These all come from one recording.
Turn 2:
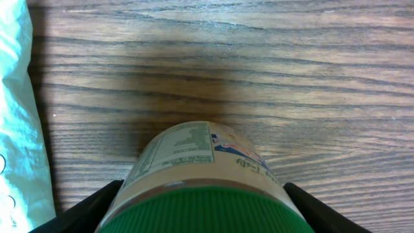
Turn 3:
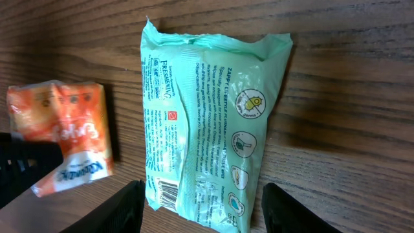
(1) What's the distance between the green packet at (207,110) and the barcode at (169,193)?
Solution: 6.8 cm.
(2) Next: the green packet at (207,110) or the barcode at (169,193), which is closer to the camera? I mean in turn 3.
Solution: The green packet.
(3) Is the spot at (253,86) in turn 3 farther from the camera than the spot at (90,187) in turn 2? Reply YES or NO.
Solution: NO.
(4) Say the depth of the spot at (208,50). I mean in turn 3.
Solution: 9.5 cm.
